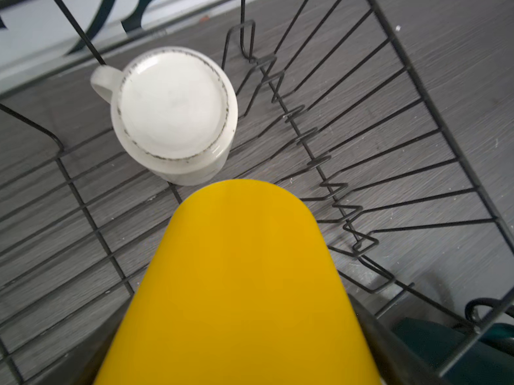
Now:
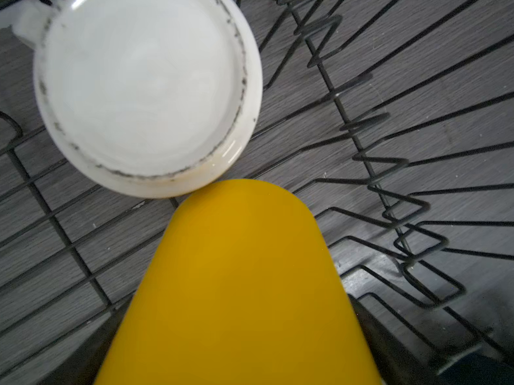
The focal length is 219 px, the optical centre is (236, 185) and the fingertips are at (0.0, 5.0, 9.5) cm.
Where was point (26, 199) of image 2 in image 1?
[61, 199]
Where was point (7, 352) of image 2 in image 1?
[30, 330]
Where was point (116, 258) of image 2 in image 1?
[129, 244]
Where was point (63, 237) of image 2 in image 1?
[92, 223]
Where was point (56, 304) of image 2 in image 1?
[77, 285]
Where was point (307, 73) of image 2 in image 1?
[273, 107]
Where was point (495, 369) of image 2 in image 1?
[442, 332]
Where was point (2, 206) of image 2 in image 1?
[41, 204]
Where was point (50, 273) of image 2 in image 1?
[74, 259]
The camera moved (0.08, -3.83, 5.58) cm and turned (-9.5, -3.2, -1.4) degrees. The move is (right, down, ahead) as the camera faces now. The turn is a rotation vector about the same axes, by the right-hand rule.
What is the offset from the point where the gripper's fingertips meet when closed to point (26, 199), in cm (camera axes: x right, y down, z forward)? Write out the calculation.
Match in image 1: (61, 199)
Lens distortion: small
Corrected for the turn = (61, 199) rotated by (9.5, 3.2, 1.4) degrees = (80, 159)
Parallax in x = 80 - 26 = 54 px
Pixels from centre = 80 - 236 = -156 px
Depth = (focal length * move right - pixels from centre * move ahead) / parallax = (219 * 0.08 - (-156) * 5.58) / 54 = (17.52 - (-870.48)) / 54 = 888 / 54 = 16.4 cm
Right of the camera: about -15.9 cm
Down from the camera: about 1.0 cm
From the fingertips = (right, down, depth) - fingertips = (-15.9, 1.0, 16.4) - (0.0, 5.0, 9.5) = (-15.9, -4.0, 6.9) cm
Would the fingertips close on that exact spot? no
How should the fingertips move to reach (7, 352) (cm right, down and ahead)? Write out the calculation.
Match in image 1: (30, 330)
Lens distortion: small
Corrected for the turn = (30, 330) rotated by (9.5, 3.2, 1.4) degrees = (65, 273)
Parallax in y = 273 - 352 = -79 px
Pixels from centre = 273 - 185 = 88 px
Depth = (focal length * move down - pixels from centre * move ahead) / parallax = (219 * (-3.83) - 88 * 5.58) / (-79) = (-838.77 - 491.04) / (-79) = -1329.81 / (-79) = 16.8 cm
Right of the camera: about -17.7 cm
Down from the camera: about 12.1 cm
From the fingertips = (right, down, depth) - fingertips = (-17.7, 12.1, 16.8) - (0.0, 5.0, 9.5) = (-17.7, 7.1, 7.3) cm
Would the fingertips close on that exact spot? no
